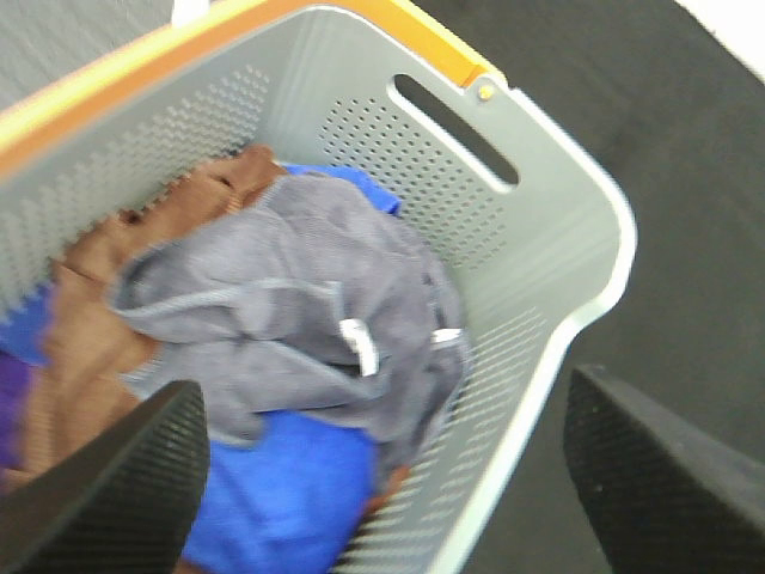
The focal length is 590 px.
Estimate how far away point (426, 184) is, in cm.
45.8
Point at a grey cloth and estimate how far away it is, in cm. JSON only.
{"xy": [245, 299], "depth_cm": 32.9}
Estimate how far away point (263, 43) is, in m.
0.36
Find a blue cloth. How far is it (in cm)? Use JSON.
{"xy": [380, 197], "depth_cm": 47.5}
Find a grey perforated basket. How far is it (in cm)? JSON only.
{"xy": [538, 250], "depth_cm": 42.2}
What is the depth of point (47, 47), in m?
0.48
